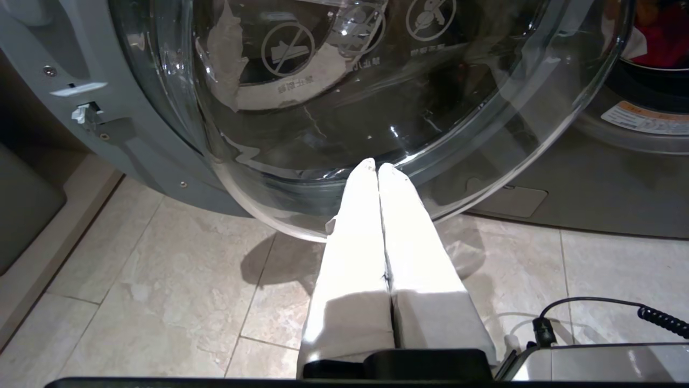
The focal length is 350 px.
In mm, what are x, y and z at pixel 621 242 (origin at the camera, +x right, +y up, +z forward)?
(643, -102, 801)

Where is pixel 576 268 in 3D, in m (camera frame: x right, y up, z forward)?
(0.516, -0.156, 0.769)

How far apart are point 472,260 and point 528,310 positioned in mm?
148

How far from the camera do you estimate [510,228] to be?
82.7 cm

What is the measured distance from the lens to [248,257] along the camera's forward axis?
0.814m

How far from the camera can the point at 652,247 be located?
2.597 feet

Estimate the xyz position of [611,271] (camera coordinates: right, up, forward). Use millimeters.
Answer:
(590, -162, 763)

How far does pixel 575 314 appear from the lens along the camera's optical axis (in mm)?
716

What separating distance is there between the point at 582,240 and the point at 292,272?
0.675 m

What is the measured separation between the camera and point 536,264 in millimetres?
778

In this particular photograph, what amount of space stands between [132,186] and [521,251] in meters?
0.991

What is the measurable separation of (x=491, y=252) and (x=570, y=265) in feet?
0.564

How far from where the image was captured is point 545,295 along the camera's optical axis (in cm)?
74.0

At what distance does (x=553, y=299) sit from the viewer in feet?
2.409

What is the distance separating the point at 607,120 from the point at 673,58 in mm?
170

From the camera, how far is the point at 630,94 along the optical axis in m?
0.554

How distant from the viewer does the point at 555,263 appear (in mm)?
778
